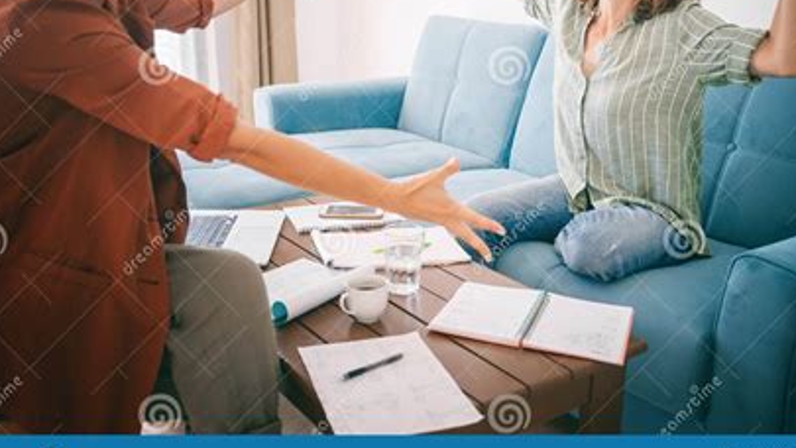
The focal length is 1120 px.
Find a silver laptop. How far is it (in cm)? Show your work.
Pixel: (236, 232)
Edges: (189, 226), (278, 234)
Size in pixels = √((278 - 189)² + (234 - 226)²) = 89 px
Actual size ≈ 18.4 cm
Distance = focal length × actual size / size in pixels = 1120 × 18.4 / 89 = 231.6 cm
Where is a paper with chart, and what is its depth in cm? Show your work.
Pixel: (386, 388)
Edges: (307, 370), (480, 415)
Size in pixels = √((480 - 307)² + (415 - 370)²) = 179 px
Actual size ≈ 28.0 cm
Distance = focal length × actual size / size in pixels = 1120 × 28.0 / 179 = 175.2 cm
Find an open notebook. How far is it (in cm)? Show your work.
Pixel: (537, 321)
Edges: (443, 309), (629, 333)
Size in pixels = √((629 - 443)² + (333 - 309)²) = 188 px
Actual size ≈ 32.6 cm
Distance = focal length × actual size / size in pixels = 1120 × 32.6 / 188 = 194.2 cm
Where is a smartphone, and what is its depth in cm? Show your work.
Pixel: (350, 213)
Edges: (319, 213), (382, 213)
Size in pixels = 382 - 319 = 63 px
Actual size ≈ 13.6 cm
Distance = focal length × actual size / size in pixels = 1120 × 13.6 / 63 = 241.8 cm
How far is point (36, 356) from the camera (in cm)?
177.8
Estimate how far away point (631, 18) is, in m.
2.55
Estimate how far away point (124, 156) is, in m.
1.75
